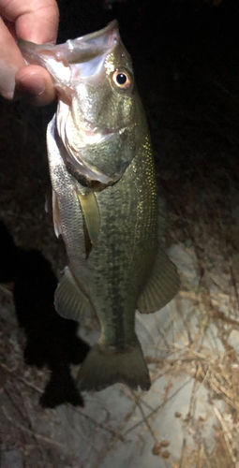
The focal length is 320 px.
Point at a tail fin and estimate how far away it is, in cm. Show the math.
Pixel: (113, 370)
Opposite edges: (79, 372), (146, 367)
Span in the image = sqrt((146 - 79)^2 + (372 - 367)^2) = 67 px
Real span: about 4.5 cm
Depth = focal length * real span / span in the image = 320 * 4.5 / 67 = 21.5 cm
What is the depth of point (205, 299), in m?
0.305
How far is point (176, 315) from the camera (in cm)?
30.2
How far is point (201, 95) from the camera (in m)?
0.287
